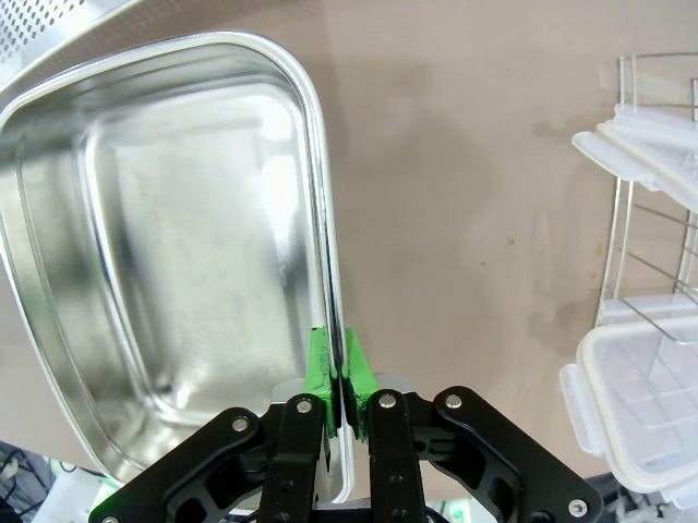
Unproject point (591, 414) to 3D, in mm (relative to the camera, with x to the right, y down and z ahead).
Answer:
(154, 92, 207)

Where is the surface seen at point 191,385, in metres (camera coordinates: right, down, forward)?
(-0.145, 0.107, 0.337)

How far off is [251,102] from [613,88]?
26.5 centimetres

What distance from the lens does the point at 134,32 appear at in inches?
9.16

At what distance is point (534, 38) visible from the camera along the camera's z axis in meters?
0.22

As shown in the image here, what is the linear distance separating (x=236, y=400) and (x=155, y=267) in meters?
0.14

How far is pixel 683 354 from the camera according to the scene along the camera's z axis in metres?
0.23

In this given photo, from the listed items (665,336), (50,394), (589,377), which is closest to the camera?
(589,377)

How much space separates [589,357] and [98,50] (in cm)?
43.7

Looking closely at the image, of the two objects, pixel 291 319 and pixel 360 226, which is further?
pixel 291 319

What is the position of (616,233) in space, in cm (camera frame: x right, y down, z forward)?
(21.5, -2.9, 26.7)

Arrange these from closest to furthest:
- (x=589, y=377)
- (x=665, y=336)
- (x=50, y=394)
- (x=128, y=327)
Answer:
(x=589, y=377), (x=665, y=336), (x=128, y=327), (x=50, y=394)

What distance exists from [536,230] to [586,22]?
0.17 m

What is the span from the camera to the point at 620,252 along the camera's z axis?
10.71 inches

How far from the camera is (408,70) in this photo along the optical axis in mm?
240

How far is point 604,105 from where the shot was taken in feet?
0.77

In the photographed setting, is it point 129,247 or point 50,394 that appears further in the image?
point 50,394

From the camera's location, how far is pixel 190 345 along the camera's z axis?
32.1 centimetres

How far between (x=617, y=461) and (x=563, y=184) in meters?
0.20

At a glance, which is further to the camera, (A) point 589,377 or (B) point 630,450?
(A) point 589,377

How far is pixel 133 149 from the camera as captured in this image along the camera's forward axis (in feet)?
0.84

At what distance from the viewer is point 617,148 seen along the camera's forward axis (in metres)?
0.17

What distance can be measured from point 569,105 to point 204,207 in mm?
277
